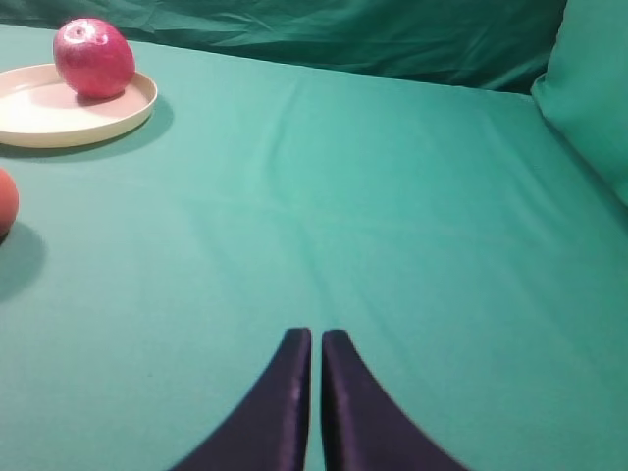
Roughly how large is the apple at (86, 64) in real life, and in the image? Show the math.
True size ~ 8.0 cm
Opposite edges: (67, 84), (119, 32)
Size in the image = sqrt((119 - 67)**2 + (84 - 32)**2) = 74 px
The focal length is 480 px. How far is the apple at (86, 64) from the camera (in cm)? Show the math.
Depth = focal length * true size / size in the image = 480 * 8.0 / 74 = 51.9 cm
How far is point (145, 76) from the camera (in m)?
0.565
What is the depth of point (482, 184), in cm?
46.3
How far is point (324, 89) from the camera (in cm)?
62.8
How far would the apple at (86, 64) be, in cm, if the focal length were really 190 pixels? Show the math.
Depth = focal length * true size / size in the image = 190 * 8.0 / 74 = 20.5 cm
